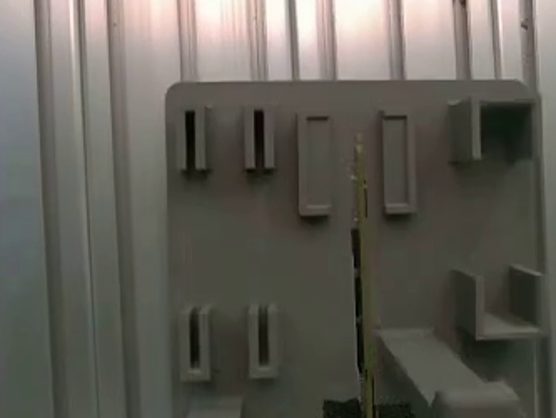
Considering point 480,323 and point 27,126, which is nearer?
point 480,323

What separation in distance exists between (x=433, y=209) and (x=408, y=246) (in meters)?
0.025

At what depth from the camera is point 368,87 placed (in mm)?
369

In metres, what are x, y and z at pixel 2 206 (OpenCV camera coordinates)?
(-0.152, -0.002, 0.378)

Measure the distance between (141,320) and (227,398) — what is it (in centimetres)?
6.5

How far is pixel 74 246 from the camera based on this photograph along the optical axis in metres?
0.379

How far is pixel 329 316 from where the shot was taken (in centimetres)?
37.5

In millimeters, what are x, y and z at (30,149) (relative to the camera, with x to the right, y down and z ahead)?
(-137, -33, 377)

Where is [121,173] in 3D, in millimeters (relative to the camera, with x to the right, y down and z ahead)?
(-88, -21, 380)

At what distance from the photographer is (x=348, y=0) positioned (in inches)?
14.80

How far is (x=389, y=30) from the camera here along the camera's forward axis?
0.379 metres

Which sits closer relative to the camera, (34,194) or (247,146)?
(247,146)

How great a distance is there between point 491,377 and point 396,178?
0.128 m

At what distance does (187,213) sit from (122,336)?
0.259ft

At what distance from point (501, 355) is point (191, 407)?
177mm

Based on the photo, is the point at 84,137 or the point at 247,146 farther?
the point at 84,137

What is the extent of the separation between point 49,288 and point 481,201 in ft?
0.816

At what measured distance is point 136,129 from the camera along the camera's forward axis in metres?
0.378

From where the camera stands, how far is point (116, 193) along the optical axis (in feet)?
1.247

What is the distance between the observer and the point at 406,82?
36.9cm

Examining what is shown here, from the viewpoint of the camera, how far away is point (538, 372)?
38.2cm
